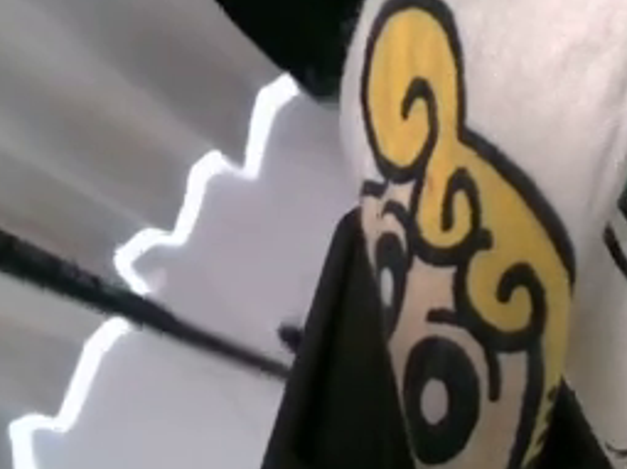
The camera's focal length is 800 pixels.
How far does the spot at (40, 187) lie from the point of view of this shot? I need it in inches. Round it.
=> 58 inches
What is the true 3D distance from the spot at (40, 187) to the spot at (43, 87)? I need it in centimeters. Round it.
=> 20 centimeters
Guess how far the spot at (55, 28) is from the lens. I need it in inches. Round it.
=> 53 inches
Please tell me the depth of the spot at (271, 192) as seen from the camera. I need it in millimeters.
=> 1437 millimeters
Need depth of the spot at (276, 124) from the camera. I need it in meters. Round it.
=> 1.49 meters
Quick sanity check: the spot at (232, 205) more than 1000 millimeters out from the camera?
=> yes
